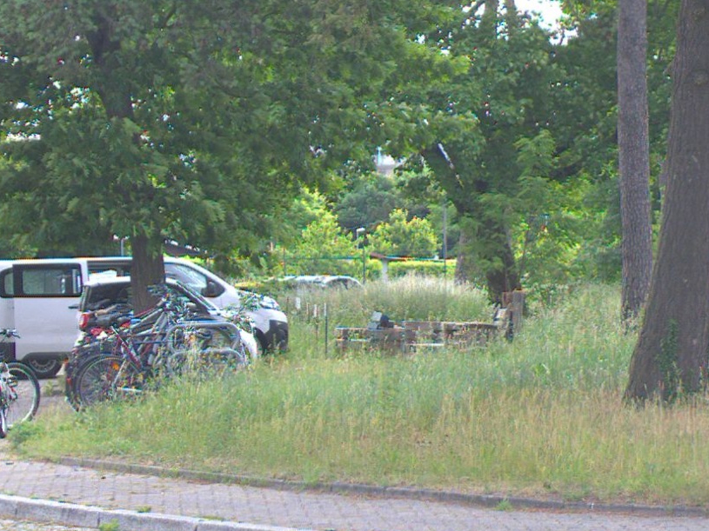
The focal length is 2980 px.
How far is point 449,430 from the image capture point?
23817 millimetres

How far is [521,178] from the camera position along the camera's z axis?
60.4 metres

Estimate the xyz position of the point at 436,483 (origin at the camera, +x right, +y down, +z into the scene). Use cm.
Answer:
(53, 141, 1937)

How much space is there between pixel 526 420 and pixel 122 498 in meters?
4.21

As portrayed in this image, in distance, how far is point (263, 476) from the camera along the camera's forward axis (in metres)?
20.5

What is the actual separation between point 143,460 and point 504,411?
12.7 feet

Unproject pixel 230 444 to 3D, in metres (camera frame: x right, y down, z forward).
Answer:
(-0.92, 1.33, 22.26)

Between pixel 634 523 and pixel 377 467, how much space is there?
311 cm

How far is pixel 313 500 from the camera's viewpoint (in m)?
19.6

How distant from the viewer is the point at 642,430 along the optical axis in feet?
75.4

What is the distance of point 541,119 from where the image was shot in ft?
192

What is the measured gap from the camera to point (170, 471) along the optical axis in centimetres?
2160

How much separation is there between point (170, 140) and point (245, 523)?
21.2 metres

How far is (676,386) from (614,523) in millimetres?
7838

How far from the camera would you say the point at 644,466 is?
769 inches

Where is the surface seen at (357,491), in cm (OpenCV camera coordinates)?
(2, 148, 1969)

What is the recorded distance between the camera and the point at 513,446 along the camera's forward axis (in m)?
20.5
